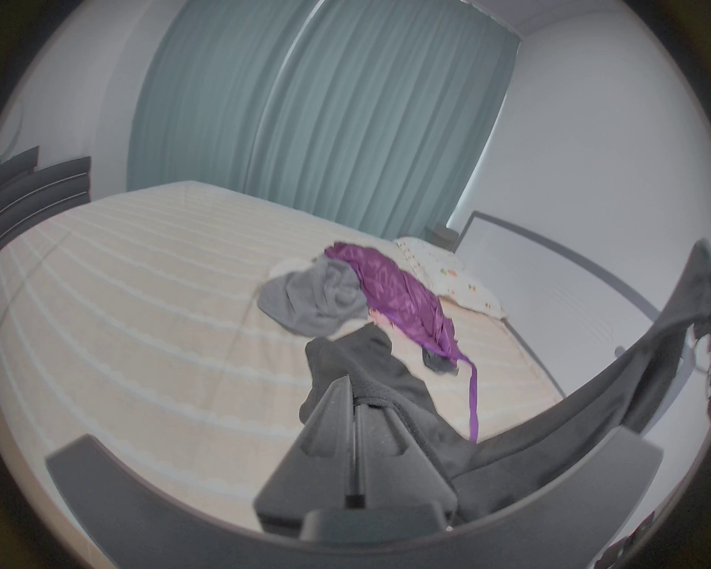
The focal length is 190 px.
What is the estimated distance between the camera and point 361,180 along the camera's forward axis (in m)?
1.36

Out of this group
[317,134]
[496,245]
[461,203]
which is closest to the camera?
[496,245]

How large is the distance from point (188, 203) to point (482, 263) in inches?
61.14

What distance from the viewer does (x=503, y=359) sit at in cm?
50.5

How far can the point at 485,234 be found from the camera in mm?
1037

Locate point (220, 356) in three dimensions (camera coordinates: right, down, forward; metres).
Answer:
(-0.198, 0.106, 0.236)

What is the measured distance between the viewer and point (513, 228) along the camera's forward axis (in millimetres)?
838

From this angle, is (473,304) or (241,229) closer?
(241,229)

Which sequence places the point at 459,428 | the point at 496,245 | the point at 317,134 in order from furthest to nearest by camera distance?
the point at 317,134 → the point at 496,245 → the point at 459,428

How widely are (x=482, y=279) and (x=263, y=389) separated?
1.15 metres

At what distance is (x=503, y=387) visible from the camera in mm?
393

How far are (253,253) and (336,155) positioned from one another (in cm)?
115.5

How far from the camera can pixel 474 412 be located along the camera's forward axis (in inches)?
11.91

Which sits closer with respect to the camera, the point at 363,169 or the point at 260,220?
the point at 260,220

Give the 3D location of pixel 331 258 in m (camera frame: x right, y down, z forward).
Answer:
(-0.062, -0.069, 0.494)

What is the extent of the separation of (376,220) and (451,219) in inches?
25.80

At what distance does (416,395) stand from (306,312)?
0.775 feet

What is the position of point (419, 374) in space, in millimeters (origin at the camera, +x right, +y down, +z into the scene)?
(129, 182, 355)

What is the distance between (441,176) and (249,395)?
176.0 cm

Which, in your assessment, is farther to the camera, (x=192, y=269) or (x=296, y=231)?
(x=296, y=231)

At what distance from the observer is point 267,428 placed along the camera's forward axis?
187 millimetres

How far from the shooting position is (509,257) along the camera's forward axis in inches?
32.64

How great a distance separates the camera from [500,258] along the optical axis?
34.98 inches
